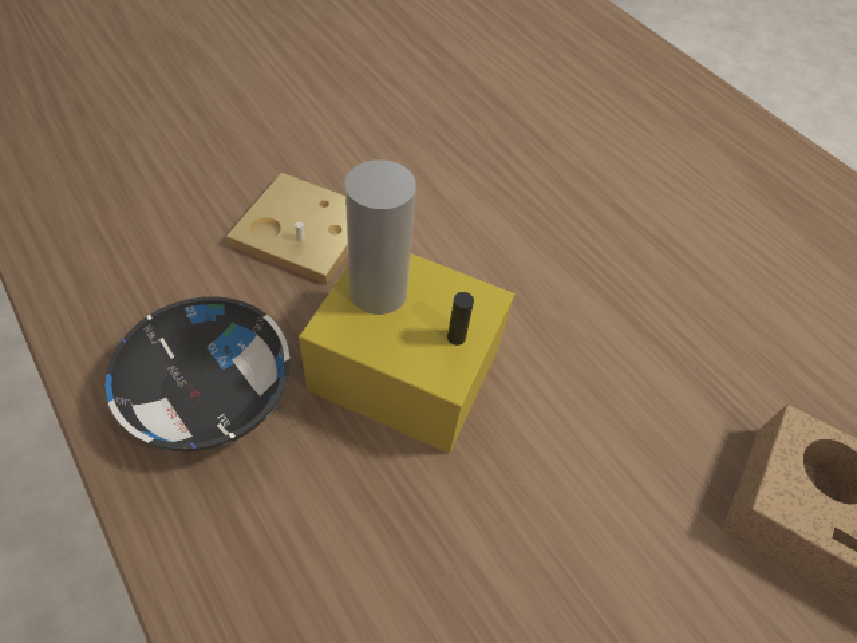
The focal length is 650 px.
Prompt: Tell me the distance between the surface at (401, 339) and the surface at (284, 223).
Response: 0.132 meters

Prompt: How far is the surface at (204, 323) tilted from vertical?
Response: 45°

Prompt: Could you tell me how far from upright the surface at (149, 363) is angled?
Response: 51°

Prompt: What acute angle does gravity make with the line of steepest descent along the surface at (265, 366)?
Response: 53°

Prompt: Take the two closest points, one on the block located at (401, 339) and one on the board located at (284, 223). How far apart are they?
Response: 0.024 meters

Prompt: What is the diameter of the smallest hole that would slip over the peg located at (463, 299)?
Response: 0.009 meters

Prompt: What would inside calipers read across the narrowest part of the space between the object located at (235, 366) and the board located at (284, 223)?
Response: 0.046 meters

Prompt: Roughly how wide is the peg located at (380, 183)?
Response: 0.027 meters

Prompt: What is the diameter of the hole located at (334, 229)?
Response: 0.008 meters

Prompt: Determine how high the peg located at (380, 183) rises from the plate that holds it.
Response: 0.067 meters

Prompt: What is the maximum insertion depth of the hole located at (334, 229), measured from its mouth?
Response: 0.004 meters

